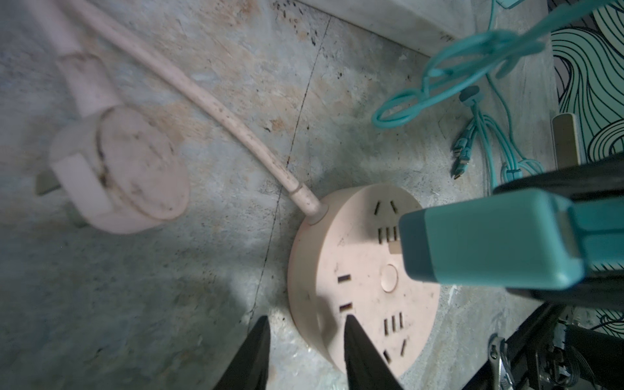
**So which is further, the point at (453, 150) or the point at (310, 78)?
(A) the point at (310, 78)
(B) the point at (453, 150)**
(B)

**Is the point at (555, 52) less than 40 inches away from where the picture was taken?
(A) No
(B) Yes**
(B)

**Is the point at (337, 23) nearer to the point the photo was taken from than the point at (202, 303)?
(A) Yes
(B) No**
(B)

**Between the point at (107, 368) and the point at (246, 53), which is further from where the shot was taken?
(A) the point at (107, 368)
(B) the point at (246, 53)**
(B)

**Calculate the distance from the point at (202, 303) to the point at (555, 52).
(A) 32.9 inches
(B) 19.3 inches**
(A)

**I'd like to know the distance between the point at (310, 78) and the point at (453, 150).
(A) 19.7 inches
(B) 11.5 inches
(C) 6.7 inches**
(C)

